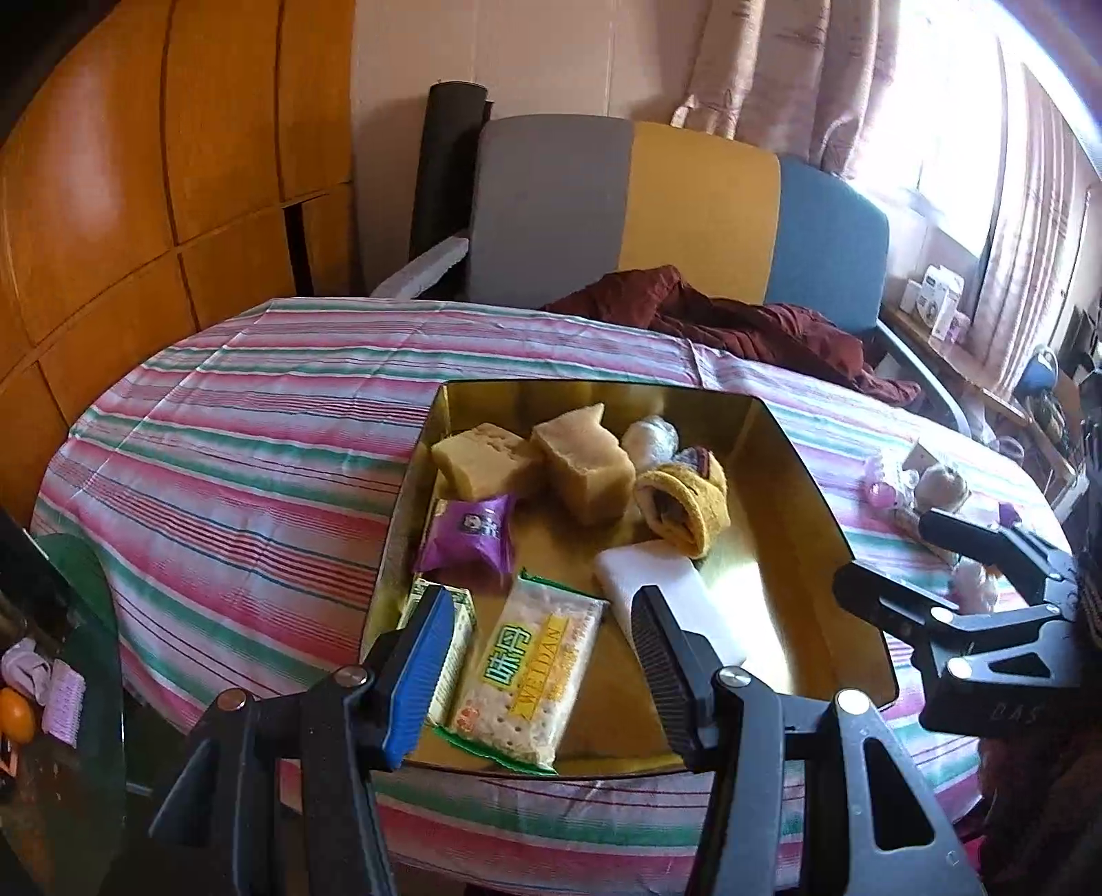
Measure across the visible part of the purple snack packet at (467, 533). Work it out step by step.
Real span ~ 4.9 cm
Endpoints: (428, 532), (508, 535)
Span in the image = sqrt((508 - 428)**2 + (535 - 532)**2) = 80 px
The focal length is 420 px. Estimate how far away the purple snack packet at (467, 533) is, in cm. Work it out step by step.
Distance = focal length * real span / span in the image = 420 * 4.9 / 80 = 25.7 cm
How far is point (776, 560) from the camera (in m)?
0.276
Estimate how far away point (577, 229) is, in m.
0.886
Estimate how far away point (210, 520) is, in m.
0.276
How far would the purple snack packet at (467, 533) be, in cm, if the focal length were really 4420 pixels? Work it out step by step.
Distance = focal length * real span / span in the image = 4420 * 4.9 / 80 = 270.7 cm
